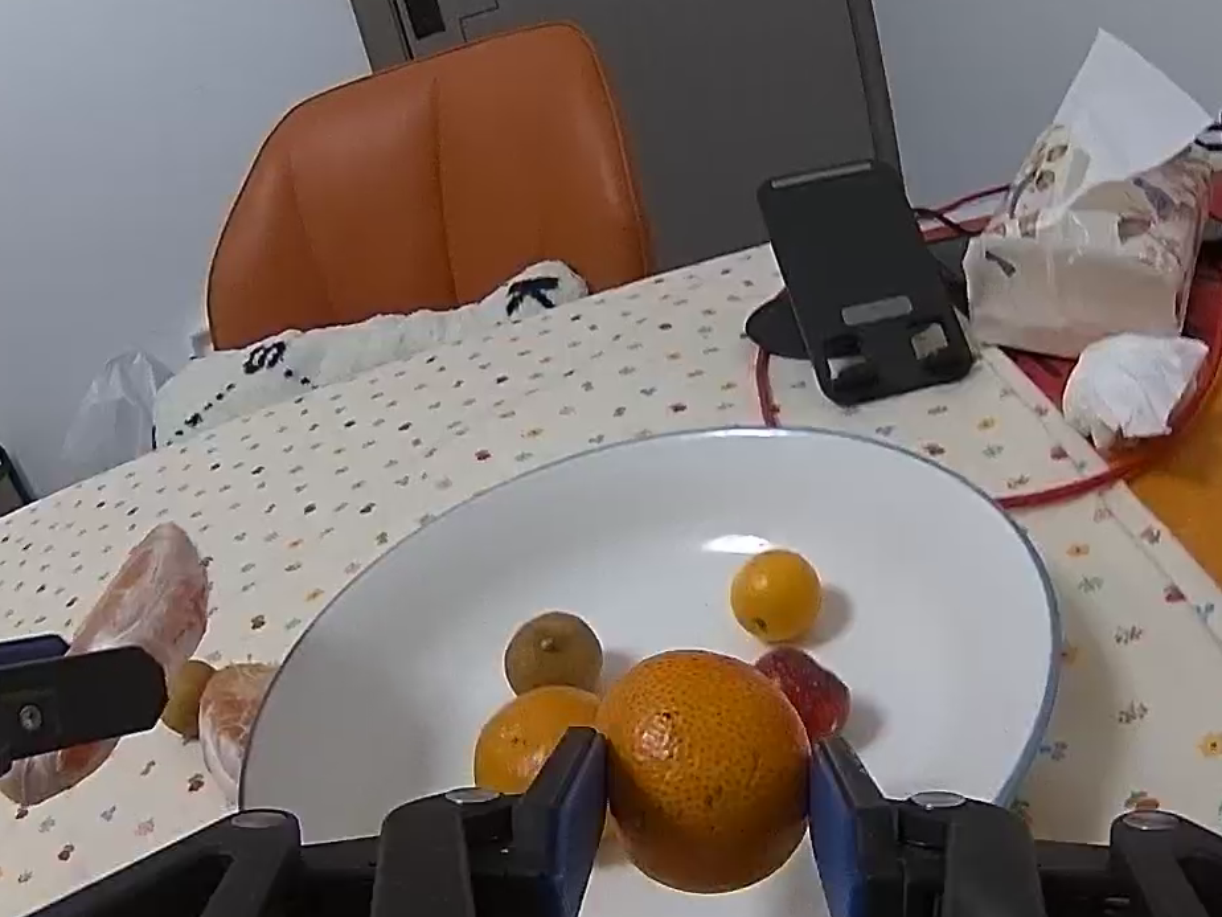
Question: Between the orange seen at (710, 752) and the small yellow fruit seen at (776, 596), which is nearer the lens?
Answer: the orange

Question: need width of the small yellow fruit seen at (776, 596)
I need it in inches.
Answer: Approximately 1 inch.

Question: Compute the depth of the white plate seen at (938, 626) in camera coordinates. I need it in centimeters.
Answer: It's about 25 centimeters away.

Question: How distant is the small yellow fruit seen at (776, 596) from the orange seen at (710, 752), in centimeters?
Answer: Close to 14 centimeters.

